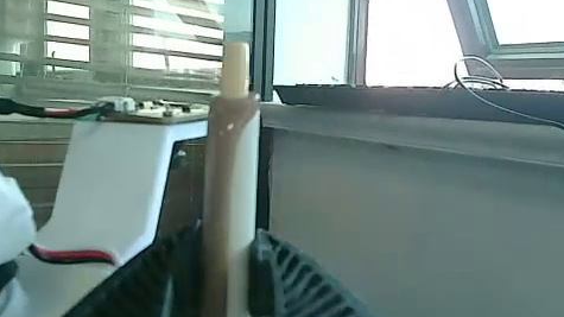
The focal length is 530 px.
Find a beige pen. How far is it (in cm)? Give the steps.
Pixel: (234, 113)
Edge pixels: (204, 230), (255, 233)
Size in pixels = √((255 − 204)² + (233 − 230)²) = 51 px
True size ≈ 1.2 cm
Depth = focal length × true size ÷ size in pixels = 530 × 1.2 ÷ 51 = 12.5 cm
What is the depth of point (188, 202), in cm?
69.2
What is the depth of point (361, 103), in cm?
51.3
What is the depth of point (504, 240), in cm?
44.5
